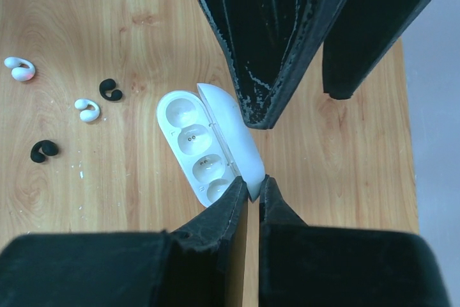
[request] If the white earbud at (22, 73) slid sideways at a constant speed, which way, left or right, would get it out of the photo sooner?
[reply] left
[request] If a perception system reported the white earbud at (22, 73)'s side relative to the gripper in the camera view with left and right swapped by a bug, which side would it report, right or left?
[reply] right
